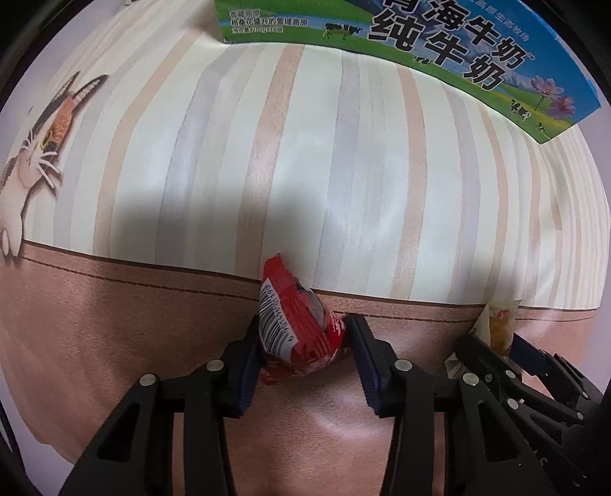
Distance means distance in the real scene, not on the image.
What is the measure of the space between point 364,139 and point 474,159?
8.4cm

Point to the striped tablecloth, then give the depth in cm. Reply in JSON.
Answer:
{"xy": [306, 153], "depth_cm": 10.8}

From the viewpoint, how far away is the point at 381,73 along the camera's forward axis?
0.374 feet

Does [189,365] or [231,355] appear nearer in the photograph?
[231,355]

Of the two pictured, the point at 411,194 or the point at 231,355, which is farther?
the point at 411,194

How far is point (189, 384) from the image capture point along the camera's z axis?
0.212ft

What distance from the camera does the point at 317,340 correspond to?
0.085 meters

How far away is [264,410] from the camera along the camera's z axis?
104 millimetres

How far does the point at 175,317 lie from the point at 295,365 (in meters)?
0.067

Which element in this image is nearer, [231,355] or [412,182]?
[231,355]

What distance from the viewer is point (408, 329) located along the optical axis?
0.392 ft

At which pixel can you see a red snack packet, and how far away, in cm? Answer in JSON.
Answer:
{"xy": [298, 328], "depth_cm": 8.6}

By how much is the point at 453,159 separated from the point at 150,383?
0.192 meters

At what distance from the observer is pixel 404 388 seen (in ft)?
0.211

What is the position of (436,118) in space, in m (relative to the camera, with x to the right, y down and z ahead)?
(0.086, -0.093, 0.115)

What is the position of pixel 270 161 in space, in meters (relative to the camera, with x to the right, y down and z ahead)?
(-0.017, -0.048, 0.107)

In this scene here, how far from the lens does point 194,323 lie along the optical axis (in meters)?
0.106

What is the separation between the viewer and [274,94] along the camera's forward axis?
107 millimetres

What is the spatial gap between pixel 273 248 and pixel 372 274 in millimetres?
52

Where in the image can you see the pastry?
[500, 328]
